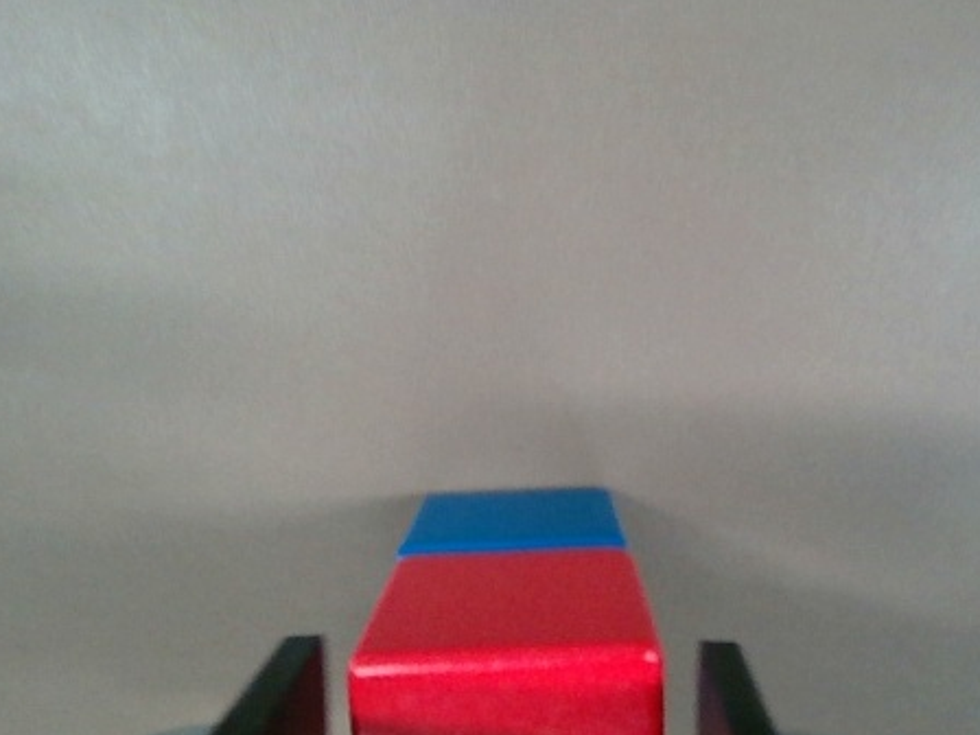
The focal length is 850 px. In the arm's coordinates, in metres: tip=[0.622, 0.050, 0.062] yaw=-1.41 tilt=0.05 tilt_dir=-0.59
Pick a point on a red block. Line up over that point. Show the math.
Red block: pixel (506, 707)
Spot straight below the gripper: (518, 679)
Offset right in the image ≈ -0.001 m
Offset up in the image ≈ 0.011 m (measured in the arm's xy plane; from this camera angle, the point appears below the landing spot)
Image right, in the arm's axes = (cos(yaw), sin(yaw)) = (cos(-1.41), sin(-1.41)) = (0.160, -0.987)
Image up, in the arm's axes = (-sin(yaw), cos(yaw)) = (0.987, 0.160)
Move = offset right × image right + offset up × image up = -0.001 × (0.160, -0.987) + 0.011 × (0.987, 0.160) = (0.011, 0.003) m
Target = tip + move = (0.622, 0.050) + (0.011, 0.003) = (0.633, 0.053) m
Length of the move = √(0.011² + 0.003²) = 0.011 m
Lined up before moving (within 0.02 m)? 0.011 < 0.02, so yes
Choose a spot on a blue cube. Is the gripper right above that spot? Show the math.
Blue cube: pixel (515, 523)
Spot straight below the gripper: (518, 679)
Offset right in the image ≈ -0.001 m
Offset up in the image ≈ 0.023 m
Image right, in the arm's axes = (cos(yaw), sin(yaw)) = (cos(-1.41), sin(-1.41)) = (0.160, -0.987)
Image up, in the arm's axes = (-sin(yaw), cos(yaw)) = (0.987, 0.160)
Move = offset right × image right + offset up × image up = -0.001 × (0.160, -0.987) + 0.023 × (0.987, 0.160) = (0.023, 0.005) m
Target = tip + move = (0.622, 0.050) + (0.023, 0.005) = (0.645, 0.055) m
Length of the move = √(0.023² + 0.005²) = 0.024 m
Lined up (within 0.02 m)? 0.024 ≥ 0.02, so no
